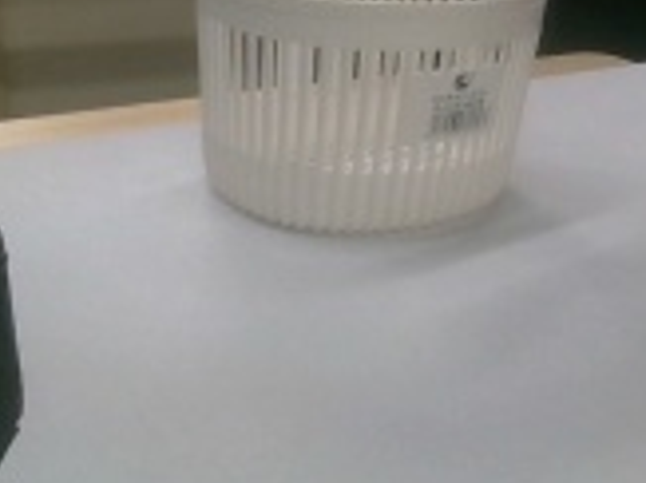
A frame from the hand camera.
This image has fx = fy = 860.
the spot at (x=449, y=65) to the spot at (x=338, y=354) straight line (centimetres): 12.3
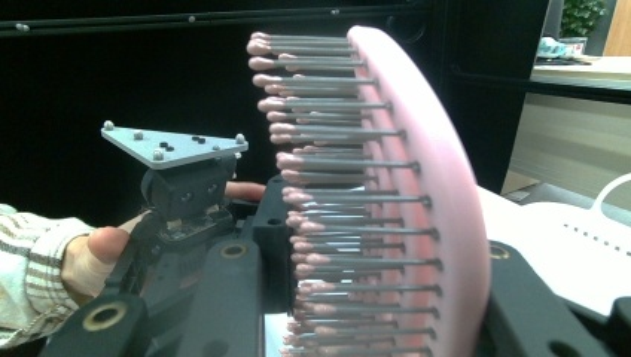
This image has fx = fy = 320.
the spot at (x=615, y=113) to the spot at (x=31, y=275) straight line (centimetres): 165.7
